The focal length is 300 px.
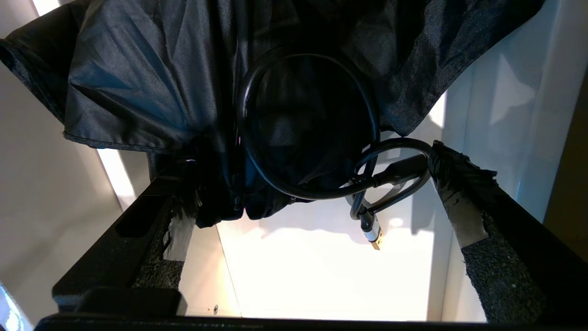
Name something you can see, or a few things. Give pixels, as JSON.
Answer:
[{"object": "gold USB plug", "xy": [374, 234]}, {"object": "coiled black cable", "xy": [312, 196]}]

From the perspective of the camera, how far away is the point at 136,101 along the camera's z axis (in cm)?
11.6

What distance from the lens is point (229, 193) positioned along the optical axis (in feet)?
0.43

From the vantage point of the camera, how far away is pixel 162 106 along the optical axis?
11.7 centimetres

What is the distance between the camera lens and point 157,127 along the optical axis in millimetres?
119

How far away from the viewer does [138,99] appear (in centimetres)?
11.6
